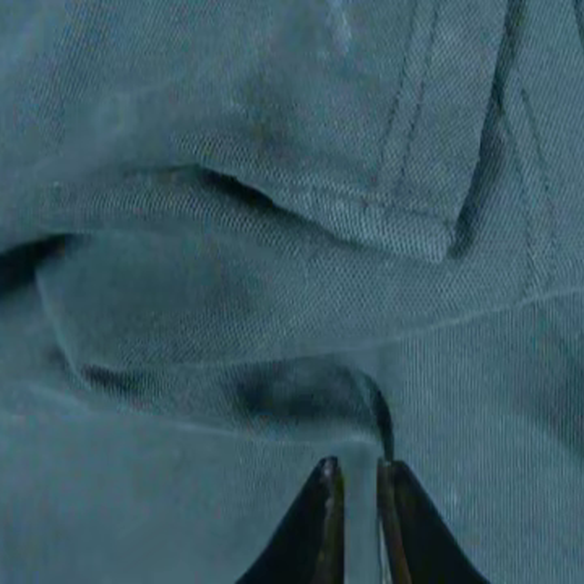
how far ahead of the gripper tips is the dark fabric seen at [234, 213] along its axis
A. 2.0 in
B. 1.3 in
A
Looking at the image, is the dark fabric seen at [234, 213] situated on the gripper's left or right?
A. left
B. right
A
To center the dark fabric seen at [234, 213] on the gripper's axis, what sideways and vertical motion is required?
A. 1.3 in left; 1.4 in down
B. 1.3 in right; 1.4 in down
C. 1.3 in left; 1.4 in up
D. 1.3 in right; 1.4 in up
C
